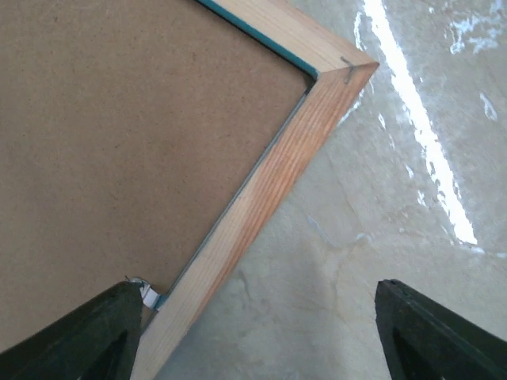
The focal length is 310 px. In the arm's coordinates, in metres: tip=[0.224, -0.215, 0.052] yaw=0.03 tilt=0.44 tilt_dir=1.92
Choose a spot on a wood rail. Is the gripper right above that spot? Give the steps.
Wood rail: at (261, 198)
Spot straight below the gripper: (273, 263)
Gap right in the image ≈ -0.004 m
Gap up in the image ≈ 0.029 m
Image right, in the arm's axes = (cos(yaw), sin(yaw)) = (cos(0.03), sin(0.03)) = (1.000, 0.030)
Image up, in the arm's axes = (-sin(yaw), cos(yaw)) = (-0.030, 1.000)
Move = gap right × image right + gap up × image up = -0.004 × (1.000, 0.030) + 0.029 × (-0.030, 1.000) = (-0.005, 0.029) m
Goal = tip + move = (0.224, -0.215) + (-0.005, 0.029) = (0.219, -0.186) m
Length of the move = √((-0.005)² + 0.029²) = 0.029 m
Lined up (within 0.02 m)? 0.029 ≥ 0.02, so no
